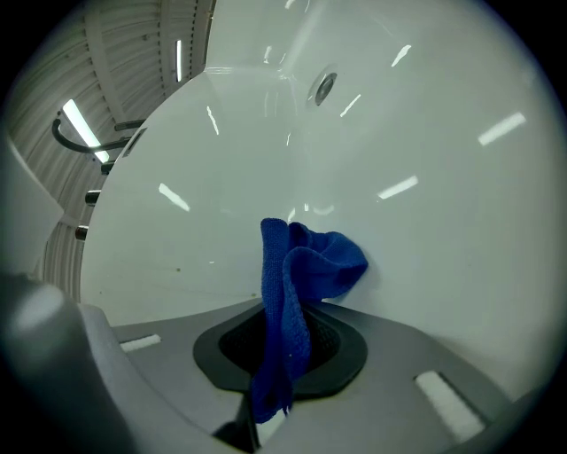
Checking: how far is pixel (221,319) from my camera right now? [cm]
Answer:
6.1cm.
Next, the distance between pixel (322,310) and pixel (221,319). [cm]
Answer:
6.0cm.
Okay, pixel (201,327) versus pixel (241,307): which one's closer to the camera?
Answer:
Pixel (201,327).
What's the camera's distance to pixel (322,310)? [cm]
Answer:
7.5cm.
